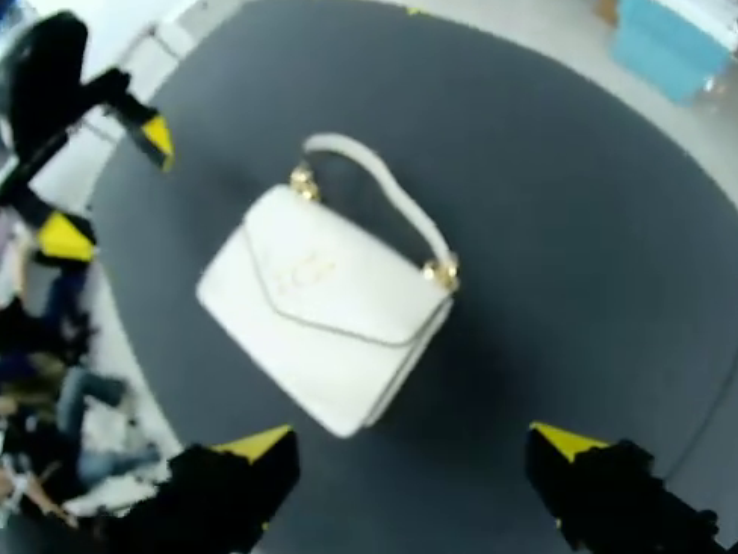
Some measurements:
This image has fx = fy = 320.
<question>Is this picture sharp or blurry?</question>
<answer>It is rather blurry, with soft edges throughout.</answer>
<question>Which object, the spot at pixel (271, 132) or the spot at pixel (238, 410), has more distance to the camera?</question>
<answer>The spot at pixel (271, 132).</answer>
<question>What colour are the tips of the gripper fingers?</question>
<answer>Yellow</answer>
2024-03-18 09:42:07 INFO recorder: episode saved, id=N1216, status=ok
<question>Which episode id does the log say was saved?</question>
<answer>The log says the saved episode id is N1216.</answer>
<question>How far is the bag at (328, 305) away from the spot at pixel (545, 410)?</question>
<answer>19.6 cm.</answer>
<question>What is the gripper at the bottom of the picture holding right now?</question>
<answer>Nothing, it's empty</answer>
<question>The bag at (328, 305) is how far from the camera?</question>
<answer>23.5 cm.</answer>
